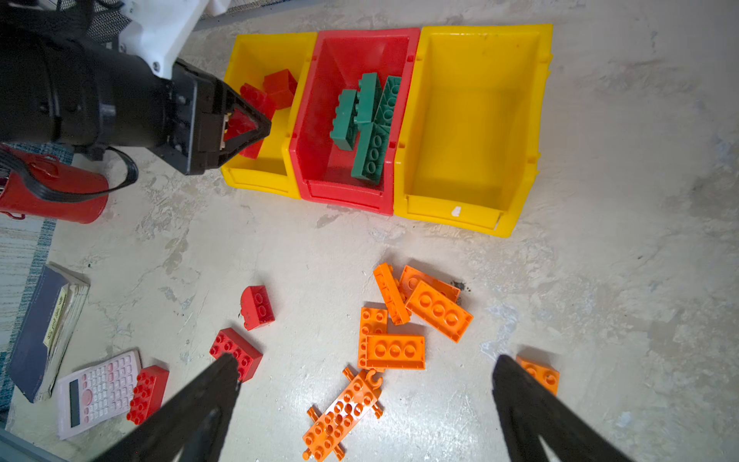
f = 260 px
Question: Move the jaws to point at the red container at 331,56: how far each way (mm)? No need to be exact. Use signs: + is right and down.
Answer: [-36, -119]

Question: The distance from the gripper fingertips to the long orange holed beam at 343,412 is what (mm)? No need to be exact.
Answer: 239

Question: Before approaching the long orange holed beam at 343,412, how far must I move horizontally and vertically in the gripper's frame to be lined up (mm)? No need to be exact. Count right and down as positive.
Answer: [-21, 212]

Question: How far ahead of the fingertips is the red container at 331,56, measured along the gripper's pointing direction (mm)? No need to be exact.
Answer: 312

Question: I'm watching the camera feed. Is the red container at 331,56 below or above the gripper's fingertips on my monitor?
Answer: above

